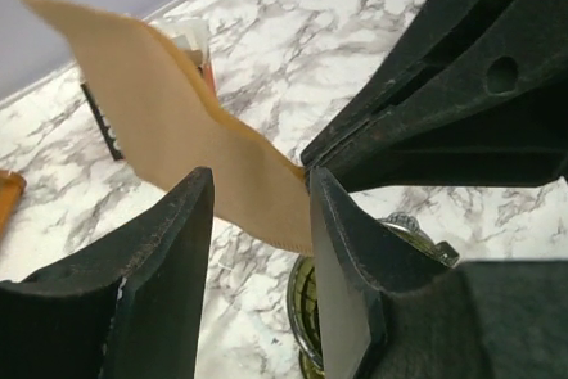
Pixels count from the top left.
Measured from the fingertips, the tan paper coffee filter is 2.1 inches away.
